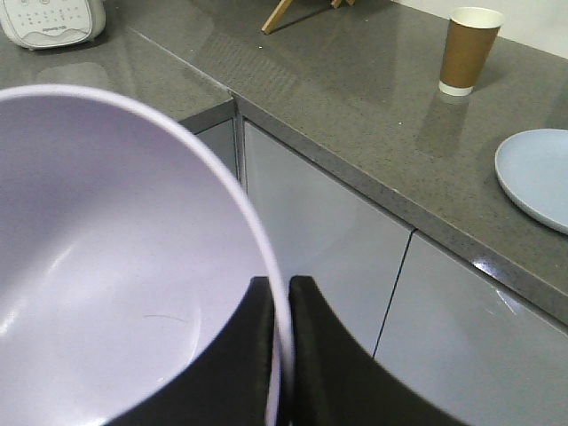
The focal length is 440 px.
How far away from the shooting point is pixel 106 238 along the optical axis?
0.159 metres

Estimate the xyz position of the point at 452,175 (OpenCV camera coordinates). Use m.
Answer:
(0.244, -0.034, 0.638)

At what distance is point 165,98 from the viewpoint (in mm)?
798

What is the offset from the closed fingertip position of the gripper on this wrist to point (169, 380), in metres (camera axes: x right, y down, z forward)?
(-0.040, 0.033, 0.033)

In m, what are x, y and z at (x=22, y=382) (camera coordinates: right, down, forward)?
(-0.088, 0.062, 0.149)

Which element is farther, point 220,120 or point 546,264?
point 220,120

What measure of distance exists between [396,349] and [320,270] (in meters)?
0.201

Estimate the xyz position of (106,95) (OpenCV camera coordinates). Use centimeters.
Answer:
(-4.7, -2.7, 11.6)

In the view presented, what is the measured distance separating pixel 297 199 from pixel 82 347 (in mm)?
679

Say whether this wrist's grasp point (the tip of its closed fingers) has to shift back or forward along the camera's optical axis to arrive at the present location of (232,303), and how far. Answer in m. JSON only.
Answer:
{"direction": "forward", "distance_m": 0.028}

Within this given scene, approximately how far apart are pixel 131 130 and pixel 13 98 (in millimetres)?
29

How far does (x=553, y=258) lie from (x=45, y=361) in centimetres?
54.9

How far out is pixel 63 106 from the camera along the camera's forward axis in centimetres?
11.8

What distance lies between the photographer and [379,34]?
39.43 inches

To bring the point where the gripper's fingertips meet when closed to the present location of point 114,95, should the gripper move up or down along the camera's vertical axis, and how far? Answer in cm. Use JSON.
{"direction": "up", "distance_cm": 5.8}

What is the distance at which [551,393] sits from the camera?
1.897 ft

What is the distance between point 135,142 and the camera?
0.427 ft

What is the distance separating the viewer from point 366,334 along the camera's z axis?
864mm

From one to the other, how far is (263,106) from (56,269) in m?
0.644

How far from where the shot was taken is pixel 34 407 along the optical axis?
0.480 feet

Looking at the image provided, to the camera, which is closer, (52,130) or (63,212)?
(52,130)

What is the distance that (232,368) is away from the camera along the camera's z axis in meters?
0.073

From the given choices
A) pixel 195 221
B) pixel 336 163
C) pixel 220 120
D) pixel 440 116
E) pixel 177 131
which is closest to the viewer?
pixel 177 131

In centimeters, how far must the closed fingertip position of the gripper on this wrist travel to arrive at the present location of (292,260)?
84.6

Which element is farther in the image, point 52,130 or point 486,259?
point 486,259

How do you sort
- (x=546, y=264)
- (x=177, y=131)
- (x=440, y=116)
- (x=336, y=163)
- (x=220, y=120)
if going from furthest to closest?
(x=220, y=120) > (x=440, y=116) > (x=336, y=163) > (x=546, y=264) > (x=177, y=131)

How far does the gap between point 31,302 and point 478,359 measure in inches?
25.83
